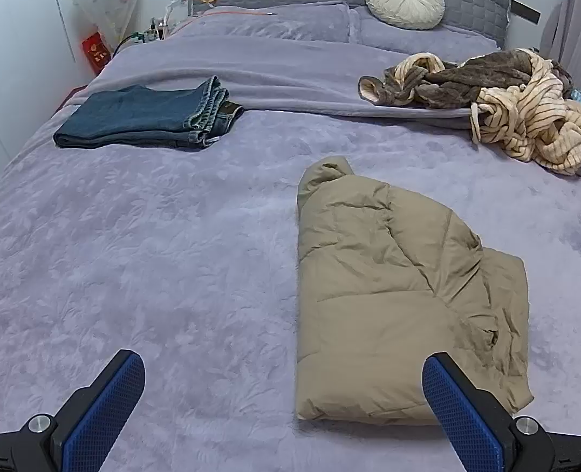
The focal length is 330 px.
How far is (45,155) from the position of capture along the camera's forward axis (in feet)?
2.112

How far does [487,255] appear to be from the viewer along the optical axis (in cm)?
40.6

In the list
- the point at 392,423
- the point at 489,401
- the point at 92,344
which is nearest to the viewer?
the point at 489,401

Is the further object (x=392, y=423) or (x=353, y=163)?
(x=353, y=163)

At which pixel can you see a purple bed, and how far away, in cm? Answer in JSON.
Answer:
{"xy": [148, 256], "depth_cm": 47.0}

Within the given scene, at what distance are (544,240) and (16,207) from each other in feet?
3.536

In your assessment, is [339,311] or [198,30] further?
[198,30]

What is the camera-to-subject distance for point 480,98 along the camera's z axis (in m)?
0.649

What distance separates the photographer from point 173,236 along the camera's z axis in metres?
0.491

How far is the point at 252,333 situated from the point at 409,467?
258mm

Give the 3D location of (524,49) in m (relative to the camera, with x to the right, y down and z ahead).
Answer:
(0.668, -0.544, 0.666)

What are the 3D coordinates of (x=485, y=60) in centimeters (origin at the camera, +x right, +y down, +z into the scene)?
(50.0, -45.7, 66.2)

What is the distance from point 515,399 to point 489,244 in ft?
1.036

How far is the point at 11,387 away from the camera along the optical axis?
31.3 centimetres

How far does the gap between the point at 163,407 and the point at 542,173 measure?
946 mm

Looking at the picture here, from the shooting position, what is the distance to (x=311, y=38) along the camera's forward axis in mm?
1157

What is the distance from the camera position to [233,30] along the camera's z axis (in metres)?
1.171

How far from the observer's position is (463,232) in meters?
0.384
